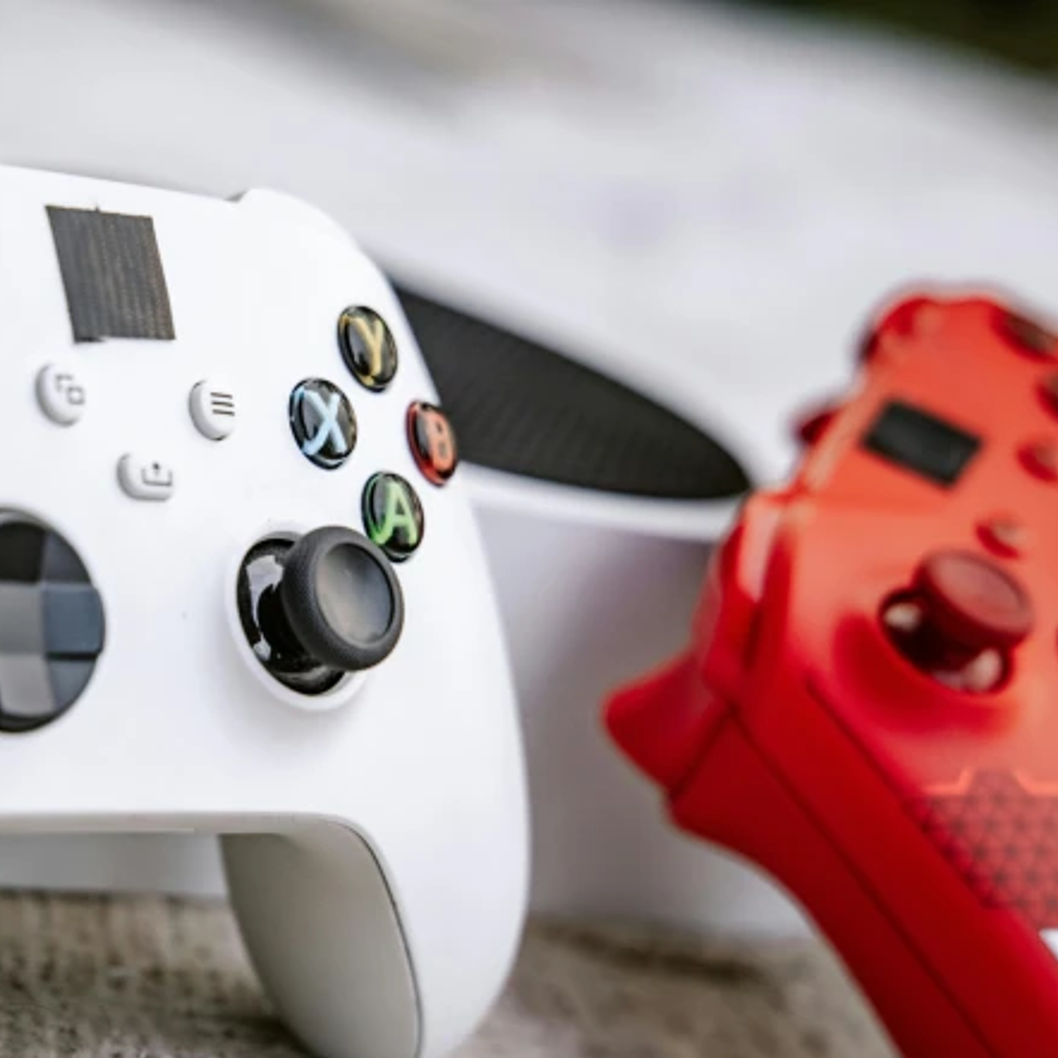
For the right analog stick seen at column 321, row 606, the width is 2 cm.
Measured from the camera, the farther of the black circular vent and the a button seen at column 10, row 621 is the black circular vent.
The controller grip seen at column 379, row 937 lies at a distance from the black circular vent seen at column 561, row 415 of about 15 cm.
